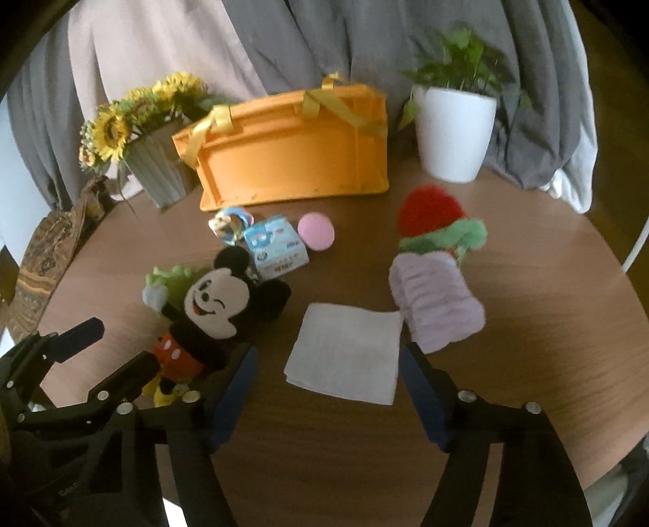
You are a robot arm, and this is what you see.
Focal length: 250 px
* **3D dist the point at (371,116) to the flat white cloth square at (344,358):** 253 mm
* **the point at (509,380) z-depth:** 148 mm
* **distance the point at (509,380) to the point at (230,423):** 196 mm
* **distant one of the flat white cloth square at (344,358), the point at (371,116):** the point at (371,116)
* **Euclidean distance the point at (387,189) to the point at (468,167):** 147 mm
